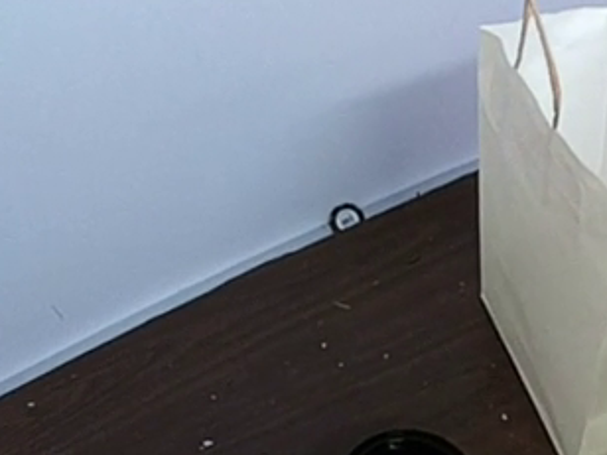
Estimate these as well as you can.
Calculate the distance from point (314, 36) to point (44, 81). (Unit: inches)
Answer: about 9.9 in
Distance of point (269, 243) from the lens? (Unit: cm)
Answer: about 73.4 cm
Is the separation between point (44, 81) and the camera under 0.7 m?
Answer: yes
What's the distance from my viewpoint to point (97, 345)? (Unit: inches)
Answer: about 26.7 in
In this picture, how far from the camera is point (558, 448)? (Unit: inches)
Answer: about 17.7 in
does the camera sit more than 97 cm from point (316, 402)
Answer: no
